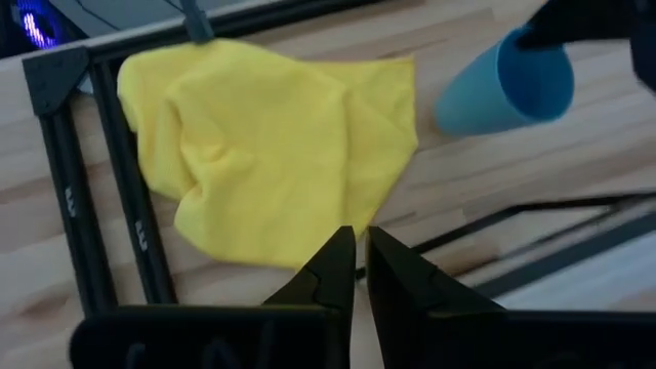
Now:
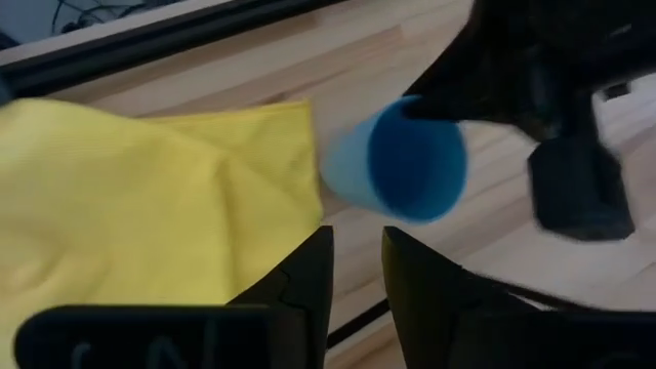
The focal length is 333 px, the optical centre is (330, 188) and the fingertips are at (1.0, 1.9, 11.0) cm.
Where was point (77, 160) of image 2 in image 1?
[251, 80]
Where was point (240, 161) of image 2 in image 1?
[359, 96]
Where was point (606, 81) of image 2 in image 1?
out of view
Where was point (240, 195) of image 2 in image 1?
[356, 121]
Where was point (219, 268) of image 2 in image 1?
[336, 172]
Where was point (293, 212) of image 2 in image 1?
[396, 138]
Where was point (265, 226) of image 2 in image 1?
[373, 147]
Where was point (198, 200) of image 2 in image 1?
[326, 120]
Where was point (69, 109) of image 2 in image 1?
[248, 47]
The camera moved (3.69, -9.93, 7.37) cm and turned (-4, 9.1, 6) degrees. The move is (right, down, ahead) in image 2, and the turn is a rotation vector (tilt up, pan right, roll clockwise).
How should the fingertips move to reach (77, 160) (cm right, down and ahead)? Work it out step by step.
Match in image 1: (251, 80)
Lens distortion: small
With the camera's turn undone = (251, 80) rotated by (4, -9.1, -6) degrees = (176, 59)
Disparity in y = 59 - 160 = -101 px
Pixels from centre = 59 - 188 = -129 px
Depth = (focal length * move down - pixels from centre * move ahead) / disparity = (333 * (-9.93) - (-129) * 7.37) / (-101) = (-3306.69 - (-950.73)) / (-101) = -2355.96 / (-101) = 23.3 cm
Right of the camera ~ -17.9 cm
Down from the camera ~ -2.0 cm
From the fingertips = (right, down, depth) - fingertips = (-17.9, -2.0, 23.3) - (1.0, 1.9, 11.0) = (-18.9, -3.9, 12.3) cm
Would closing now pinch that exact spot? no
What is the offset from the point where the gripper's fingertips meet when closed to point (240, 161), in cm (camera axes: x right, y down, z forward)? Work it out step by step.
Match in image 1: (359, 96)
Lens distortion: small
With the camera's turn undone = (359, 96) rotated by (4, -9.1, -6) degrees = (295, 71)
Disparity in y = 71 - 161 = -90 px
Pixels from centre = 71 - 188 = -117 px
Depth = (focal length * move down - pixels from centre * move ahead) / disparity = (333 * (-9.93) - (-117) * 7.37) / (-90) = (-3306.69 - (-862.29)) / (-90) = -2444.4 / (-90) = 27.2 cm
Right of the camera = (x - centre x) * depth / focal length = (240 - 330) * 27.2 / 333 = -7.4 cm
Down from the camera = (y - centre y) * depth / focal length = (161 - 188) * 27.2 / 333 = -2.2 cm
From the fingertips = (right, down, depth) - fingertips = (-7.4, -2.2, 27.2) - (1.0, 1.9, 11.0) = (-8.4, -4.1, 16.2) cm
Would closing now pinch that exact spot? no
